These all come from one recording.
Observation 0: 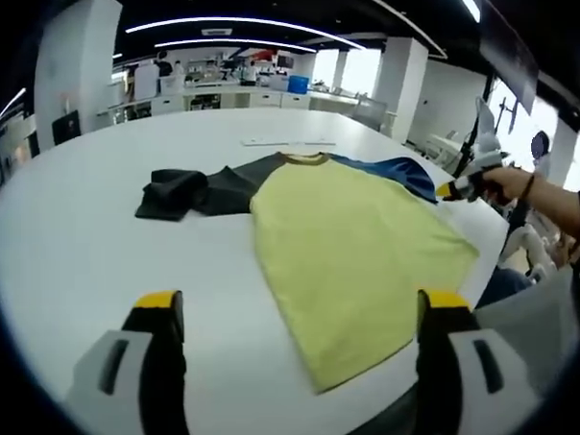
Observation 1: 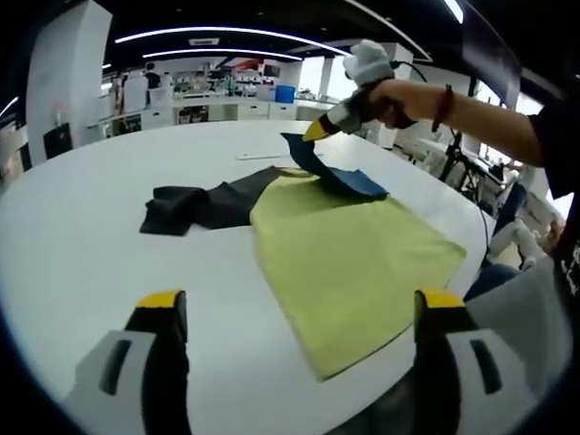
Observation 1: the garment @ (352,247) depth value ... 30.0 centimeters
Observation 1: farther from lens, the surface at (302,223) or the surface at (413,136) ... The surface at (413,136)
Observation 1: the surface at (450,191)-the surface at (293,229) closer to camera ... The surface at (293,229)
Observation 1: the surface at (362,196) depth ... 43.6 centimeters
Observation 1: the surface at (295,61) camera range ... 555.1 centimeters
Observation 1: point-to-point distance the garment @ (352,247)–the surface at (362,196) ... 17.8 centimeters
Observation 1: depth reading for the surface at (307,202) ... 38.6 centimeters
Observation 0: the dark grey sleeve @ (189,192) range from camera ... 27.5 centimeters
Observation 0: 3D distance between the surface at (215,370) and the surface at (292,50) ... 769.2 centimeters
